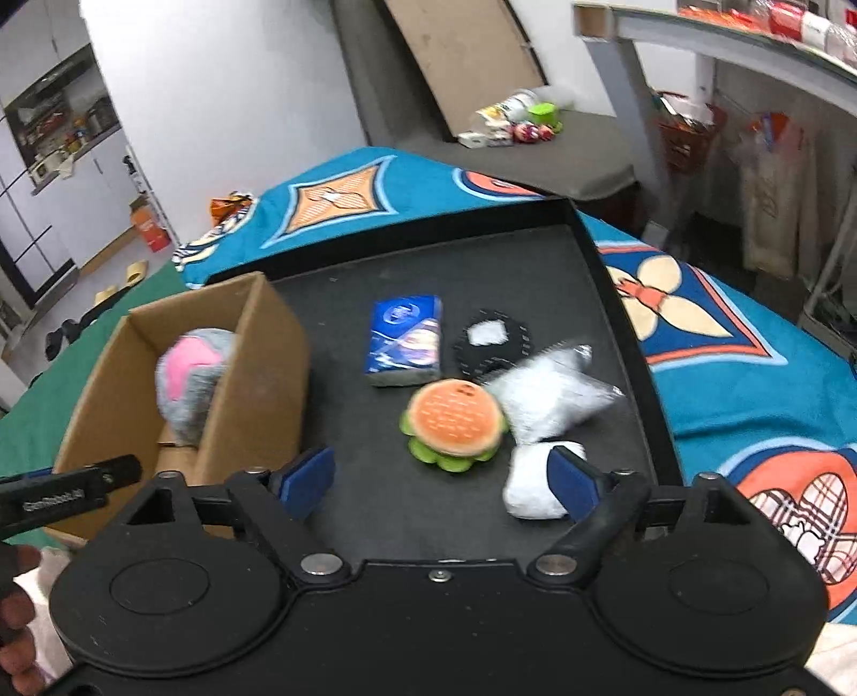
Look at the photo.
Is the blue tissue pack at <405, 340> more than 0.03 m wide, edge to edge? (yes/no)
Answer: yes
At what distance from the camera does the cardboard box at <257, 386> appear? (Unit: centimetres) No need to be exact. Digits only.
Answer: 21
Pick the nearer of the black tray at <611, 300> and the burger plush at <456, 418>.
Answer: burger plush
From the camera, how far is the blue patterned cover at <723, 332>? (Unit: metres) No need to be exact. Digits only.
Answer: 0.25
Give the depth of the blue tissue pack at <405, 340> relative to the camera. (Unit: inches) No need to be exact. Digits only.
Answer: 11
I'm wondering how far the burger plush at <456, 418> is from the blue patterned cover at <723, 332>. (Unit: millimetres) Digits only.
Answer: 217
